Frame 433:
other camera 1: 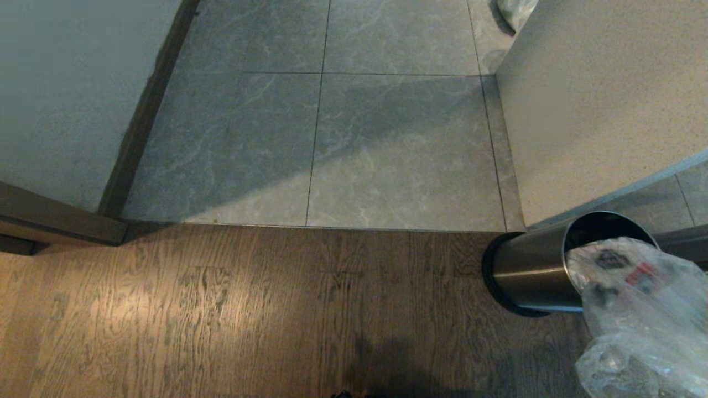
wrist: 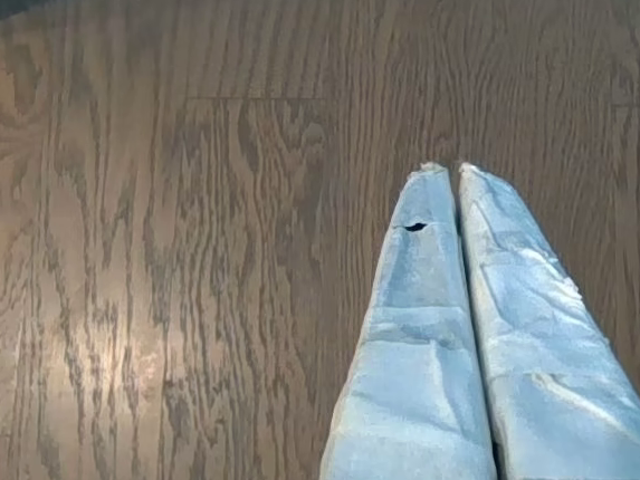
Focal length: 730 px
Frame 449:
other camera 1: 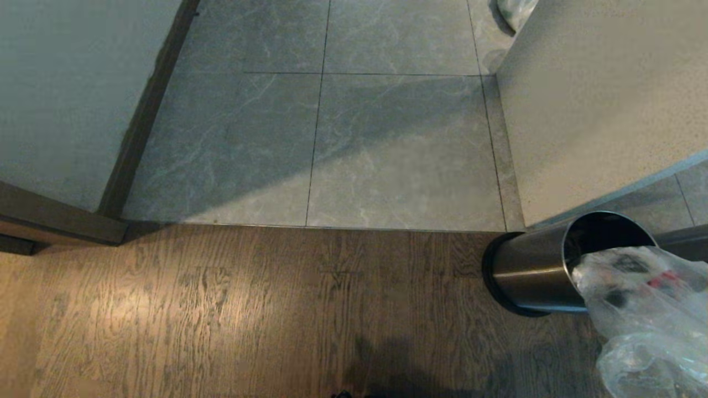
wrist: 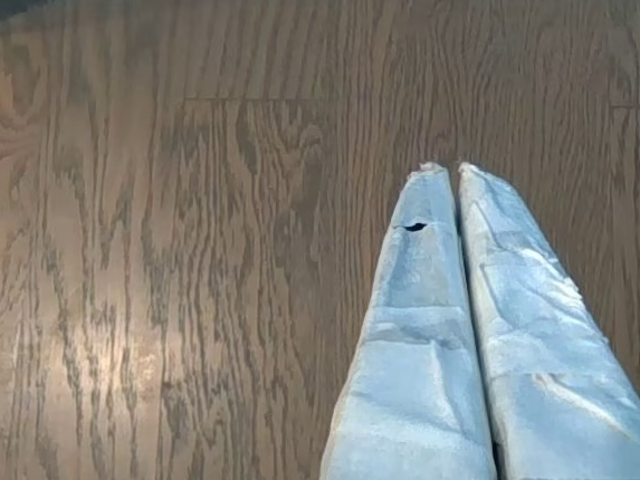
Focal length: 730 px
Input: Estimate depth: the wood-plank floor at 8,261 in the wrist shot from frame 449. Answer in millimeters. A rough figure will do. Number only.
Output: 682
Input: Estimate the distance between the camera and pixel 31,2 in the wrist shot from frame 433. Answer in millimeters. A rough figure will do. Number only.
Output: 723
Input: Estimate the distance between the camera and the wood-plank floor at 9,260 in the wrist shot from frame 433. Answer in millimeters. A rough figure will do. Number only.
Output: 682
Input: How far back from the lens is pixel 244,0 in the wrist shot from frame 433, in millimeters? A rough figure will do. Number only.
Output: 702
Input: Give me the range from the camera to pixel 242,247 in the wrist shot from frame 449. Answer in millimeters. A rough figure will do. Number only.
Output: 662
